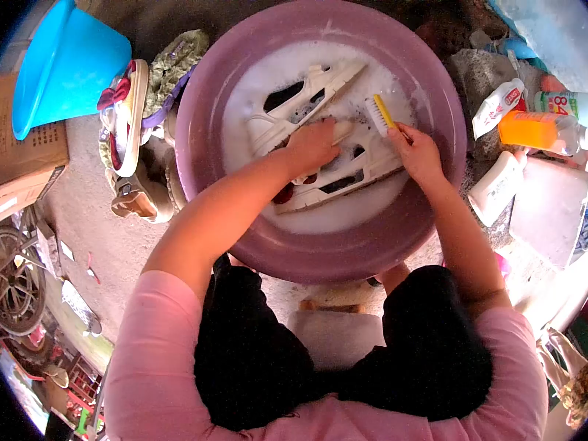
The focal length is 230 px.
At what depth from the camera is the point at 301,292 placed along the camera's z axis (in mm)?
594

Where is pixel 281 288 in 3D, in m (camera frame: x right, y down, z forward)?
(-0.034, 0.185, 0.594)

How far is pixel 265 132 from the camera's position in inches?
14.32

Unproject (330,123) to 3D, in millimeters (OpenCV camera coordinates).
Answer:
(59, -162, 347)

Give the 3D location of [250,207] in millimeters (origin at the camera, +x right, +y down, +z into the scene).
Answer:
(-54, -16, 276)

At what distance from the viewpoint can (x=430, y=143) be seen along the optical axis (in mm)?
283

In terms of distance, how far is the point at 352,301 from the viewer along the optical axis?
595 millimetres

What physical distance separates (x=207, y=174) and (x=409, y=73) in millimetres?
390

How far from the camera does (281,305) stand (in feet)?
2.030

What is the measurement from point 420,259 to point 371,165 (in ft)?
1.149

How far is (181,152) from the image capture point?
0.305 m

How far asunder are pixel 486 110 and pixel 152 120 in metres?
0.574

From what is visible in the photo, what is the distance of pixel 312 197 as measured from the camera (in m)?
0.391

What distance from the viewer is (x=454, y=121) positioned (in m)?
0.268

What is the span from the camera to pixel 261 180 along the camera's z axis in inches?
11.01

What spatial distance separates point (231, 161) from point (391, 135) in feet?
0.914
